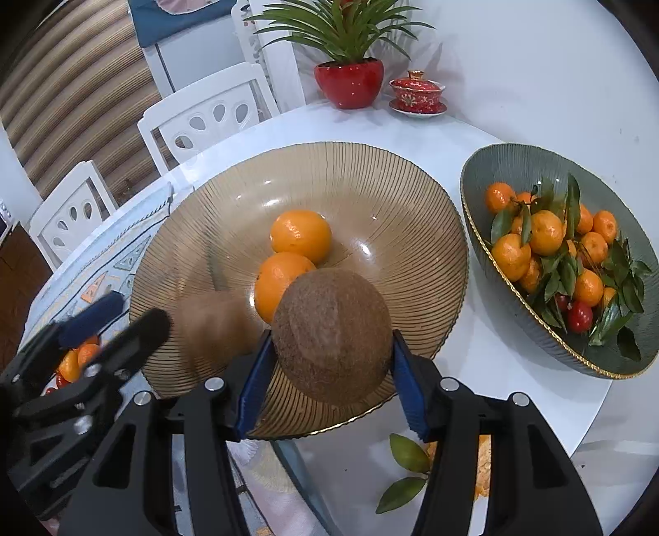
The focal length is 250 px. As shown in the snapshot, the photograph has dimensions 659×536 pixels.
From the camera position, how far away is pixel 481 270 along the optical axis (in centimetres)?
20.8

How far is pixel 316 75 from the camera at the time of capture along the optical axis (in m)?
0.436

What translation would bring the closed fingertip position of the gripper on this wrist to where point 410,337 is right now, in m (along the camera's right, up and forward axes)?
(0.049, -0.004, 0.019)

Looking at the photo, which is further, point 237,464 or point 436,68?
point 436,68

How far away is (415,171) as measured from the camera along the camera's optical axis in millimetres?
196

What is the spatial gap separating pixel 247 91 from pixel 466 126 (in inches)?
21.67

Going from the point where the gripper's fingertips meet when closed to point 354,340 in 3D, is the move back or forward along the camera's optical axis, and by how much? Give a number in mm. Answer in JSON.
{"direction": "back", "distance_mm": 37}

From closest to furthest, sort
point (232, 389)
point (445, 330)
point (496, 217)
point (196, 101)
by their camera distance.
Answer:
point (232, 389) → point (445, 330) → point (496, 217) → point (196, 101)

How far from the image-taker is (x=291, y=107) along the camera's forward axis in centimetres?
63.9

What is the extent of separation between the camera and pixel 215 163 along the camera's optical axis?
0.436 m

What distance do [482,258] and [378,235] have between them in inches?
4.00

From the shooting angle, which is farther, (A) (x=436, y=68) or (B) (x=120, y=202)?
(B) (x=120, y=202)

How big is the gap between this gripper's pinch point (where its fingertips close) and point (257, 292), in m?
0.069

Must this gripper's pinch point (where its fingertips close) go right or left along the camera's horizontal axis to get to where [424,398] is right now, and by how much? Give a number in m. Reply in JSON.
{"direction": "right", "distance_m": 0.029}

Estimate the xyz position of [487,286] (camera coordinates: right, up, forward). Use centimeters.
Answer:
(14.3, -1.3, 19.9)

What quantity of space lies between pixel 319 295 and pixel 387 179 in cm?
16.5

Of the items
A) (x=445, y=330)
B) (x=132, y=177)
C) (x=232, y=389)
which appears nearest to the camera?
(x=232, y=389)

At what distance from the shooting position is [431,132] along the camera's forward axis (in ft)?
1.244

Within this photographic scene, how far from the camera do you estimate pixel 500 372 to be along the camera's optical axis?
0.156 m

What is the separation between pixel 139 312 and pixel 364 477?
0.213 metres

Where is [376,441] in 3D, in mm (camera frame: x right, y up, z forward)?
(33, -118, 147)

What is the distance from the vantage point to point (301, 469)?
141 mm

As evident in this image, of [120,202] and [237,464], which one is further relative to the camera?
[120,202]

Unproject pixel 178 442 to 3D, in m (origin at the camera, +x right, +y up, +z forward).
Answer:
(-0.123, -0.138, 0.145)

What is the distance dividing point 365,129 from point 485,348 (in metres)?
0.408

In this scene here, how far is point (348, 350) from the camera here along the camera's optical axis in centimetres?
9.1

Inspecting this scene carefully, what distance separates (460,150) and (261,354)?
1.336 ft
